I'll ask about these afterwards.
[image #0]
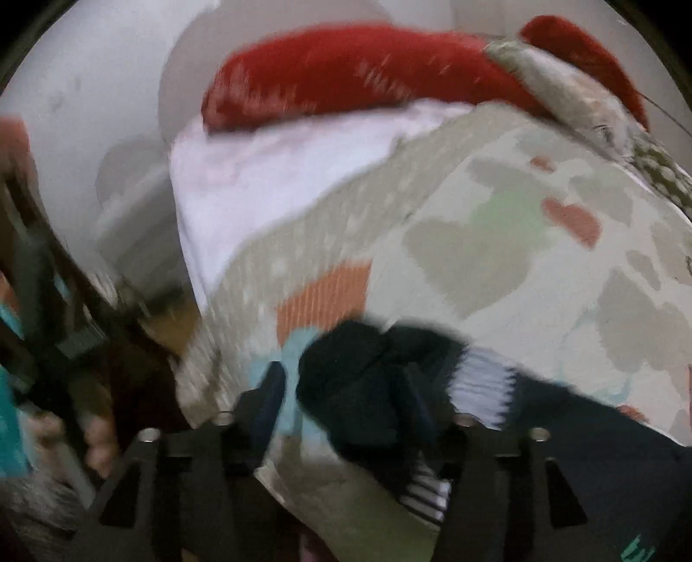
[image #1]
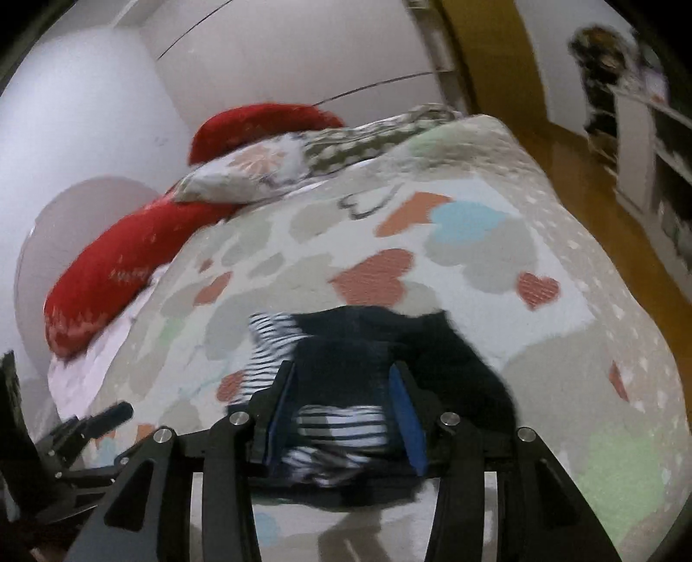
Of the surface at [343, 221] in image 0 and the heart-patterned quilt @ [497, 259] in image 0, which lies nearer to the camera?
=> The heart-patterned quilt @ [497, 259] in image 0
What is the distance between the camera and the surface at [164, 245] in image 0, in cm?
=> 91.7 centimetres
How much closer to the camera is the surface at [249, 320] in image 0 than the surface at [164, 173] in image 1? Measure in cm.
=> 137.9 centimetres
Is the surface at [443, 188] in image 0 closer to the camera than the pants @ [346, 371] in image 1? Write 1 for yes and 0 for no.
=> 0
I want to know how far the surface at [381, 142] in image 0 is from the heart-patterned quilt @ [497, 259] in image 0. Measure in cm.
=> 29.6 centimetres
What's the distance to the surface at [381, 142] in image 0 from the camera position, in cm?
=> 39.1 centimetres
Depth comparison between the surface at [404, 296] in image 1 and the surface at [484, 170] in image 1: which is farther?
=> The surface at [484, 170] in image 1
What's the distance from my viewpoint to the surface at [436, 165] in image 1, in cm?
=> 40.6 centimetres
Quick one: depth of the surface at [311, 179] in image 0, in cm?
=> 35.7 centimetres
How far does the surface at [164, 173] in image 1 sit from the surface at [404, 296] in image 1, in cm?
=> 223.5 centimetres
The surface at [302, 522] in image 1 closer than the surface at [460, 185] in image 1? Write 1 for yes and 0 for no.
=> 1
